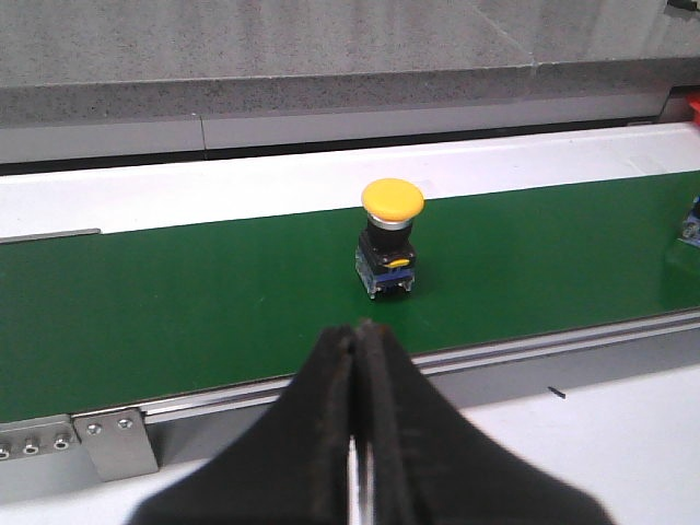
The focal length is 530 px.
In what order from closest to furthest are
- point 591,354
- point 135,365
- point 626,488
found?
1. point 135,365
2. point 626,488
3. point 591,354

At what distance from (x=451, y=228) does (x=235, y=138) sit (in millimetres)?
289

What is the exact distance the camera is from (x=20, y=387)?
0.974ft

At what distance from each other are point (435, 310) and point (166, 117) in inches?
14.15

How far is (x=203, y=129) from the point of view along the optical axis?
0.58 metres

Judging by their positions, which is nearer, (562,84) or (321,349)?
(321,349)

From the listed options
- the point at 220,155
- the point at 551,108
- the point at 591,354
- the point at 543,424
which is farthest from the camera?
the point at 551,108

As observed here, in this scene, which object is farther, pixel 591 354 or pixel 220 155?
pixel 220 155

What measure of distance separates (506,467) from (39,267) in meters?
0.38

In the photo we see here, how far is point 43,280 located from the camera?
1.178ft

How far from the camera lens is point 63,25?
2.016ft

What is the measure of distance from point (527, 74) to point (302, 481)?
0.61m

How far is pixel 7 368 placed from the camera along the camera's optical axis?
30.6 centimetres

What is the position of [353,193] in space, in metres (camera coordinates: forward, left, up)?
(0.563, -0.003, 0.048)

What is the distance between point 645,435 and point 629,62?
439 millimetres

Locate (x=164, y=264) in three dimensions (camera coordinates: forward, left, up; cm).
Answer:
(37.5, 13.0, -1.8)

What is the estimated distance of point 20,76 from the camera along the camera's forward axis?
1.692 feet

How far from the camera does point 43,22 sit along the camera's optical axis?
0.62m

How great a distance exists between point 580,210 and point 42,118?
1.648 feet

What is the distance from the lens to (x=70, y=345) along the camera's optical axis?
1.050 ft

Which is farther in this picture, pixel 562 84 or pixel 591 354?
pixel 562 84

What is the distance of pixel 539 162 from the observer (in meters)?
0.62

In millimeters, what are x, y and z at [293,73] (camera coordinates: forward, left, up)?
(552, 59, 169)
